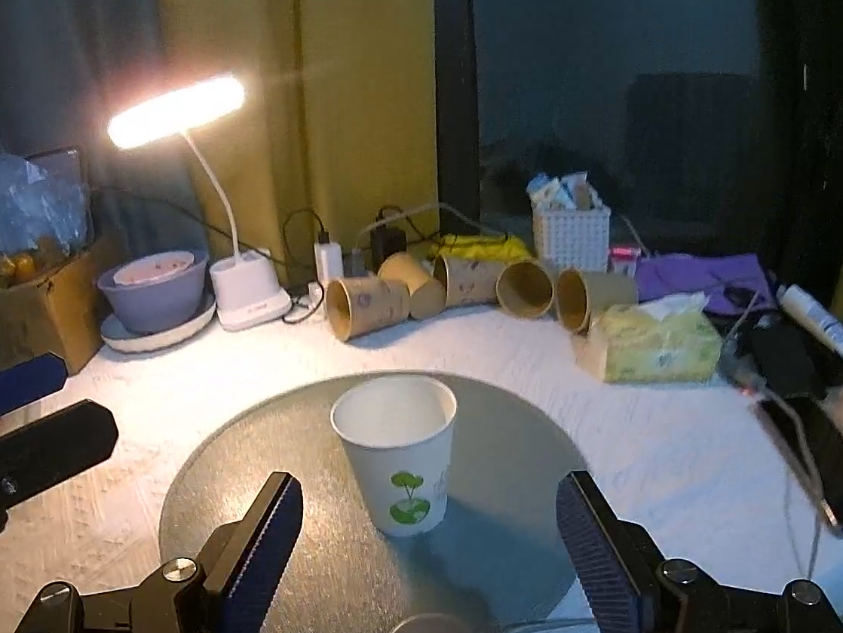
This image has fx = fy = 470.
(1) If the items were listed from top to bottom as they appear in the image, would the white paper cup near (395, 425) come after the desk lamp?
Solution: yes
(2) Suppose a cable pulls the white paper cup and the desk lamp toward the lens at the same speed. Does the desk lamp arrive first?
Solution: no
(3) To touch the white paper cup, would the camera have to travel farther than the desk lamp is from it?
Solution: no
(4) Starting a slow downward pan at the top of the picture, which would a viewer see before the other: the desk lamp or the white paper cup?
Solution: the desk lamp
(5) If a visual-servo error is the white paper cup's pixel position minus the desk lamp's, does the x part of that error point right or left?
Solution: right
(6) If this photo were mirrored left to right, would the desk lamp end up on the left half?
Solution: no
